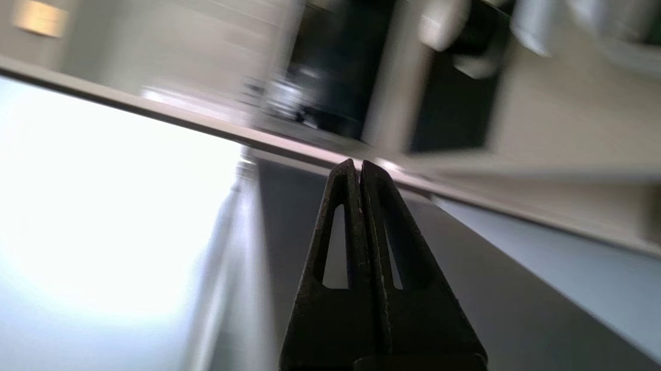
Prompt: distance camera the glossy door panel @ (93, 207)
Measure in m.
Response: ~0.595m

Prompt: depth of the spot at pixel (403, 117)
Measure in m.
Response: ~0.861m

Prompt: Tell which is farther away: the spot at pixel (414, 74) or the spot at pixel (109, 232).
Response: the spot at pixel (414, 74)

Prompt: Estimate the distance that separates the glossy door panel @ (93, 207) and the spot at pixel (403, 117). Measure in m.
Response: ~0.624m

